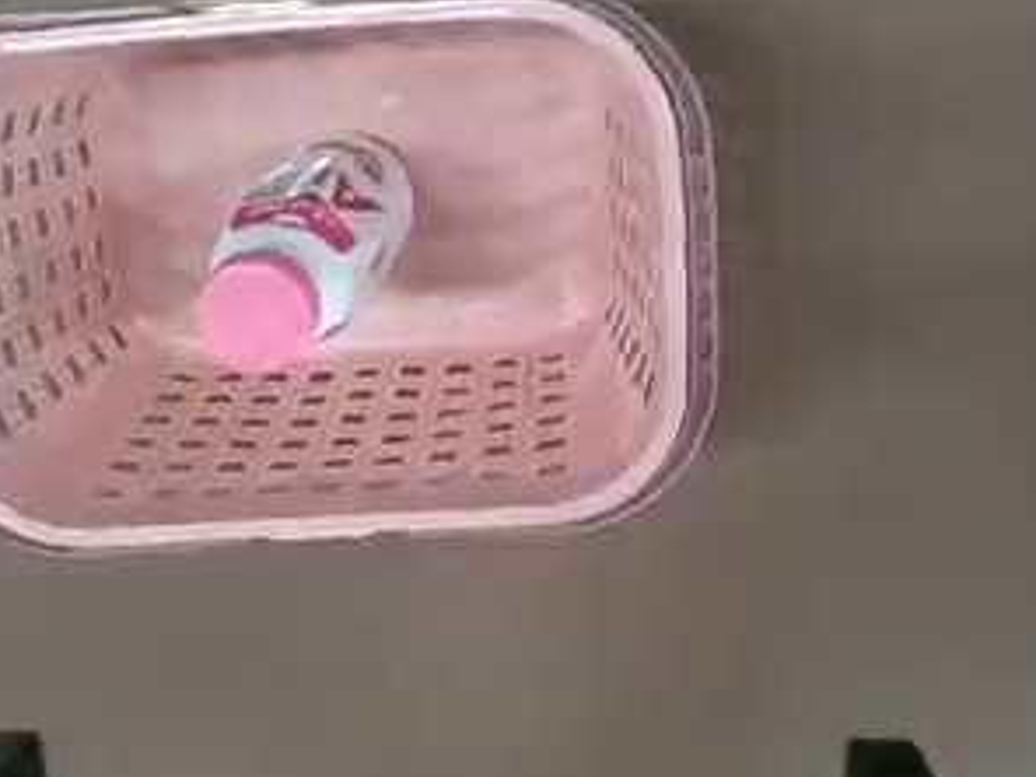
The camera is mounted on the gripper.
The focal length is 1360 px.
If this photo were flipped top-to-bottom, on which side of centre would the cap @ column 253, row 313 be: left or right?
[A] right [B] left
B

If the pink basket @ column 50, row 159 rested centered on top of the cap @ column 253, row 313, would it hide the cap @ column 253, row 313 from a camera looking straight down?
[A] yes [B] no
A

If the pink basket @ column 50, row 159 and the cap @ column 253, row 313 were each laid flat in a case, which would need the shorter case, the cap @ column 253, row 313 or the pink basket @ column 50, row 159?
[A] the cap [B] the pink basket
A

